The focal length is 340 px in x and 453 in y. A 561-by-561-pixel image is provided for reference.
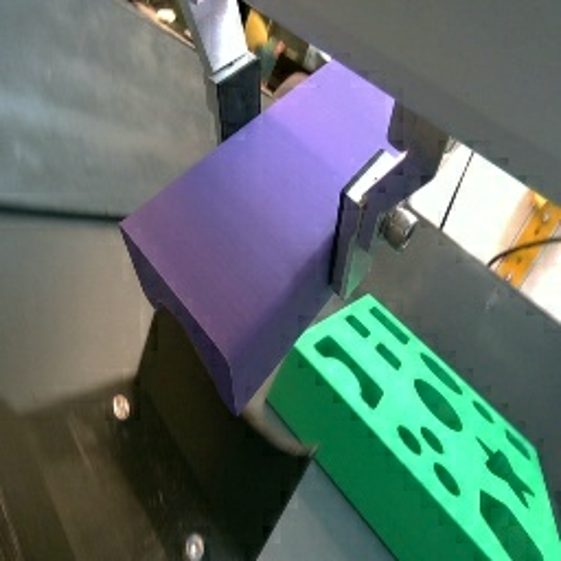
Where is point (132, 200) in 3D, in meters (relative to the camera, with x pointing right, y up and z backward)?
(-0.159, 0.068, -0.383)

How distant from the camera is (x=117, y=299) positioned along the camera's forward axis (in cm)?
28.7

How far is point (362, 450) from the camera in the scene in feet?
0.828

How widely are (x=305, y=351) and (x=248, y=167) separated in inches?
6.52

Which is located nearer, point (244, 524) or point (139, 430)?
point (244, 524)

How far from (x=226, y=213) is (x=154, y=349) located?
125 mm

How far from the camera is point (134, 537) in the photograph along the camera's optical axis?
16.4 centimetres

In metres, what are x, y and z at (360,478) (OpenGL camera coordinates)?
(0.065, -0.112, -0.255)

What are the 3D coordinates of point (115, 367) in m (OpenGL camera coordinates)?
(-0.111, -0.045, -0.237)

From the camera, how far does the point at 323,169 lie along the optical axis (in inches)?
5.21

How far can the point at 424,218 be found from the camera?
21.43 inches

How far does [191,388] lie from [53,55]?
305 millimetres

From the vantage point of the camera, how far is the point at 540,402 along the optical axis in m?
0.452

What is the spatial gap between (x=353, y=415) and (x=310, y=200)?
16.8cm

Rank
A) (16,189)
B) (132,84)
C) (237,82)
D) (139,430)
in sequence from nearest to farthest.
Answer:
(237,82) → (139,430) → (16,189) → (132,84)

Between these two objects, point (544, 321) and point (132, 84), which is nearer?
point (132, 84)

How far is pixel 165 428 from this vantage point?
214 millimetres

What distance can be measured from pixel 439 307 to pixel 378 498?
334mm

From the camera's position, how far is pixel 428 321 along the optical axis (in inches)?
20.63

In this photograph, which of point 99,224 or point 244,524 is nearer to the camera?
point 244,524

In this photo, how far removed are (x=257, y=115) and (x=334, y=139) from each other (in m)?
0.039

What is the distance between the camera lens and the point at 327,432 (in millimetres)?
266

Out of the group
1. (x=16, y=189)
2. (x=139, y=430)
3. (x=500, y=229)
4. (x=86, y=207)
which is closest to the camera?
(x=139, y=430)
